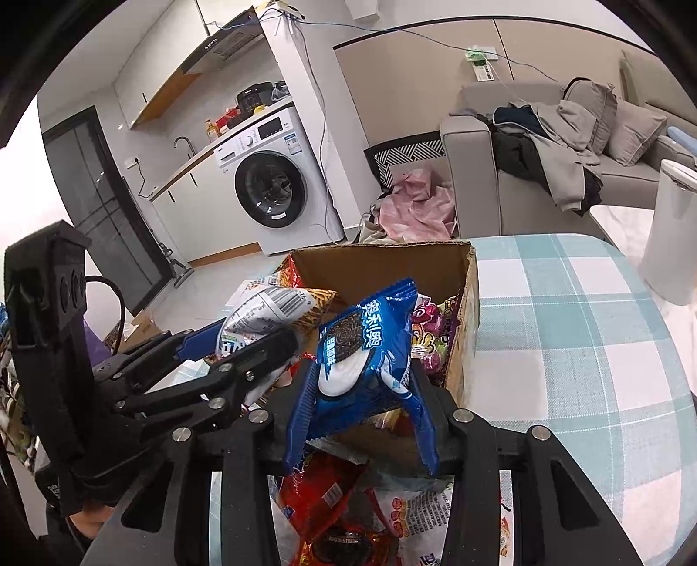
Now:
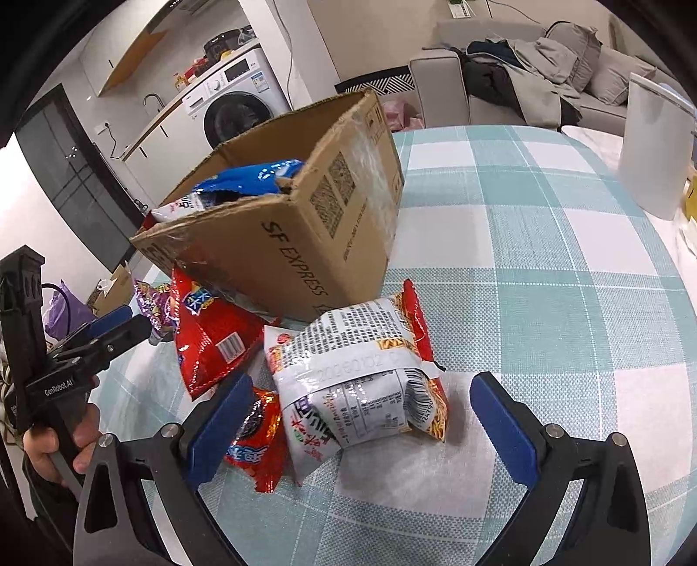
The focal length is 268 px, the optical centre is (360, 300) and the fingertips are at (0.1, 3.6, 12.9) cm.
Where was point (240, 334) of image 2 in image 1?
[339, 483]
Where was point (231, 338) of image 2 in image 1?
[333, 488]
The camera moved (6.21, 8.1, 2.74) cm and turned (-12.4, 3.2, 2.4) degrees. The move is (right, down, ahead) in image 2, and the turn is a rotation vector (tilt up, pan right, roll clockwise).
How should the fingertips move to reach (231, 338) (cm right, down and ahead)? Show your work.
Same point in image 1: (333, 488)
Lens distortion: too large to triangulate
Depth by eye ≈ 16.6 cm
Right of the camera ≈ -8.8 cm
Down from the camera ≈ 2.5 cm
From the fingertips = (right, down, depth) - fingertips = (-8.8, 2.5, 16.6) - (0.1, 3.6, 12.9) = (-8.9, -1.1, 3.7) cm
Between the fingers? no
